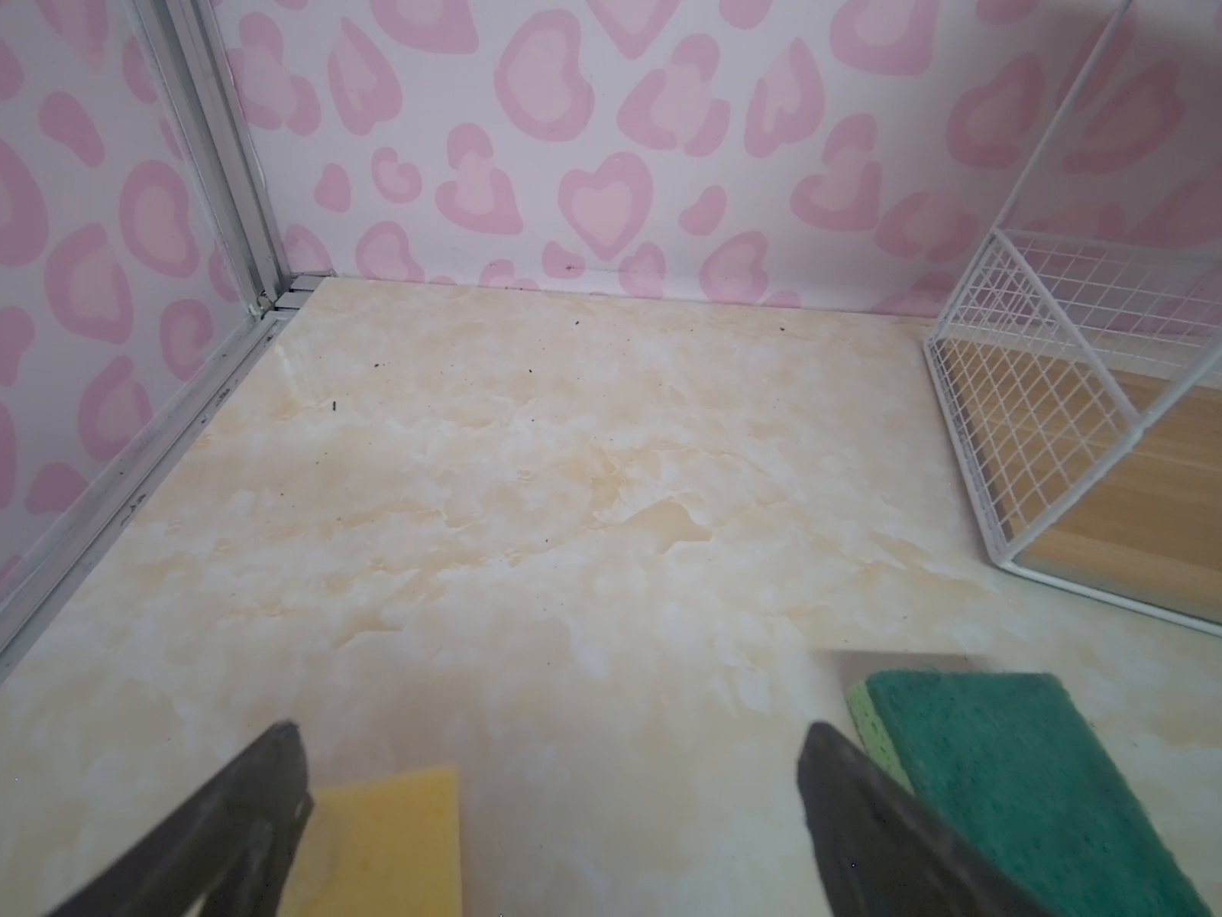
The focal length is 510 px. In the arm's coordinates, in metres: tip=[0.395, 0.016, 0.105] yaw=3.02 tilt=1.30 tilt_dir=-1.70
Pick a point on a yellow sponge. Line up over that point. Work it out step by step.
Yellow sponge: at (386, 842)
Going straight down, the gripper lands at: (528, 881)
Error right in the picture ≈ -0.042 m
Error up in the picture ≈ 0.005 m
Picture right, in the arm's axes = (cos(yaw), sin(yaw)) = (cos(3.02), sin(3.02)) = (-0.993, 0.121)
Picture up, in the arm's axes = (-sin(yaw), cos(yaw)) = (-0.121, -0.993)
Move = error right * picture right + error up * picture up = -0.042 * (-0.993, 0.121) + 0.005 * (-0.121, -0.993) = (0.041, -0.010) m
Goal = tip + move = (0.395, 0.016) + (0.041, -0.010) = (0.436, 0.006) m
Distance to move = sqrt(0.041^2 + (-0.010)^2) = 0.042 m
Lined up already (within 0.02 m)? 0.042 >= 0.02, so no
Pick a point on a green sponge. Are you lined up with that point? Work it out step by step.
Green sponge: at (1006, 786)
Going straight down, the gripper lands at: (528, 881)
Error right in the picture ≈ 0.152 m
Error up in the picture ≈ 0.019 m
Picture right, in the arm's axes = (cos(yaw), sin(yaw)) = (cos(3.02), sin(3.02)) = (-0.993, 0.121)
Picture up, in the arm's axes = (-sin(yaw), cos(yaw)) = (-0.121, -0.993)
Move = error right * picture right + error up * picture up = 0.152 * (-0.993, 0.121) + 0.019 * (-0.121, -0.993) = (-0.153, 0.000) m
Goal = tip + move = (0.395, 0.016) + (-0.153, 0.000) = (0.242, 0.016) m
Distance to move = sqrt((-0.153)^2 + 0.000^2) = 0.153 m
Lined up (within 0.02 m)? 0.153 >= 0.02, so no
